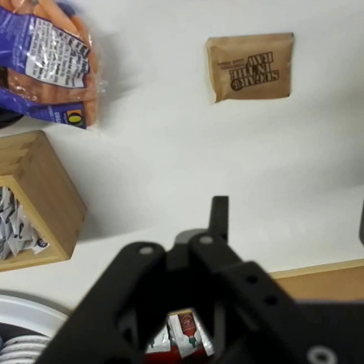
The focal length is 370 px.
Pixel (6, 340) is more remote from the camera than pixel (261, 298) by fifteen inches.
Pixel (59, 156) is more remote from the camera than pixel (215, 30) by three inches.
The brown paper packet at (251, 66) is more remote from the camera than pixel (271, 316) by eight inches.
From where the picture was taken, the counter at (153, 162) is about fourteen inches away.
